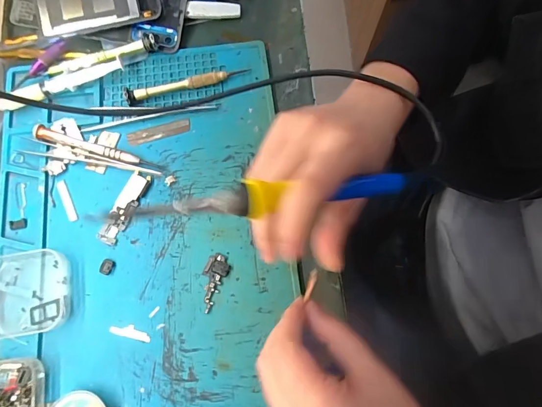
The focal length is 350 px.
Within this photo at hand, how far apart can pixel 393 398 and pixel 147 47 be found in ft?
1.119

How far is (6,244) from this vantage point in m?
0.295

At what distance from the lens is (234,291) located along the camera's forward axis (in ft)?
0.941

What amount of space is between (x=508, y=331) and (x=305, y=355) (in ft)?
0.766

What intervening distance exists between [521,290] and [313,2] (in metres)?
1.742

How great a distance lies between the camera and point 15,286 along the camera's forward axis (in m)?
0.286

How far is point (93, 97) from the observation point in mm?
331

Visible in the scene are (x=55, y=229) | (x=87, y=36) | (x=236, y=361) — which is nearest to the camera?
(x=236, y=361)

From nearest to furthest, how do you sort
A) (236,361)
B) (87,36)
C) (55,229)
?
(236,361) < (55,229) < (87,36)

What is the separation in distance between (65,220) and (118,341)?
0.113 metres

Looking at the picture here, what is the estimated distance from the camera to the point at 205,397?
267 mm

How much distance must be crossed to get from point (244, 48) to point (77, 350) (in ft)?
0.987

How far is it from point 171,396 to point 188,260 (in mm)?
103

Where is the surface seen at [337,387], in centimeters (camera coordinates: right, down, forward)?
(3.5, 9.7, 18.5)

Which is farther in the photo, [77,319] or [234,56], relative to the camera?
[234,56]

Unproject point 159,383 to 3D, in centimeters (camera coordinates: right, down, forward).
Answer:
(-8.6, 13.8, 27.0)

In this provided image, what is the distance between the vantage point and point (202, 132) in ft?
1.059

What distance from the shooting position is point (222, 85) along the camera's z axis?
0.333m

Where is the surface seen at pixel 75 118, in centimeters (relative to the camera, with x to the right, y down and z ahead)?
(-18.0, -7.8, 32.4)

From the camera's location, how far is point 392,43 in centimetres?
33.0

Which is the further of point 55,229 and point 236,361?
point 55,229

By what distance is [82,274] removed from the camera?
290mm

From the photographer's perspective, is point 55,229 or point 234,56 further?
point 234,56
